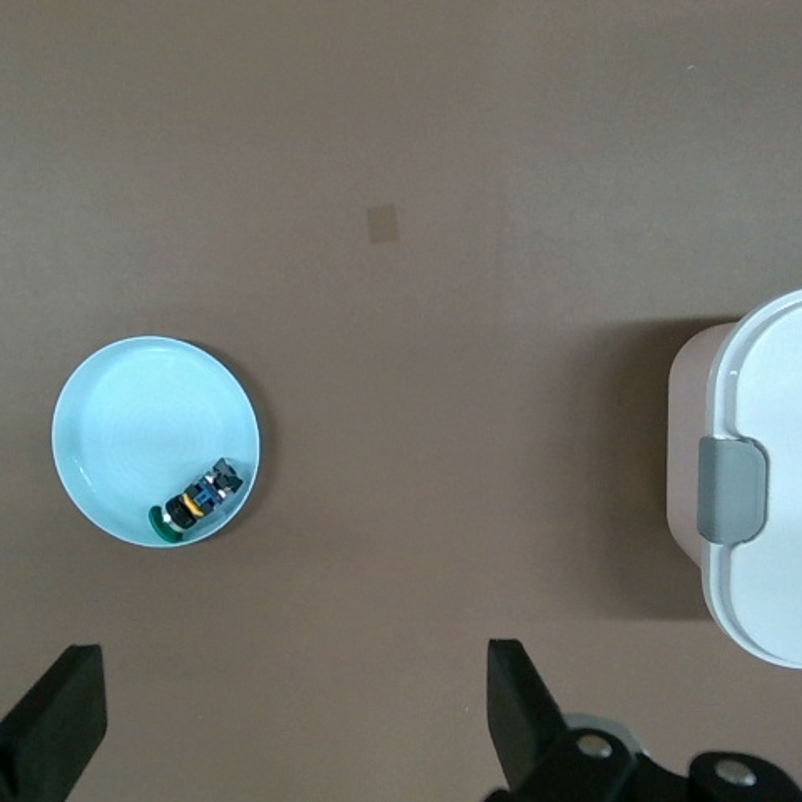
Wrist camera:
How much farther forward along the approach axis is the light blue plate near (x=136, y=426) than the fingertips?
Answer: Approx. 16.3 in.
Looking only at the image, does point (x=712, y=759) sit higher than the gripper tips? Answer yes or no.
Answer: No.
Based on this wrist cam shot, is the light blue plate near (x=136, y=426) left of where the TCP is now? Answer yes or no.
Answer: yes
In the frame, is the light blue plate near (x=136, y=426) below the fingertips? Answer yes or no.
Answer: No.
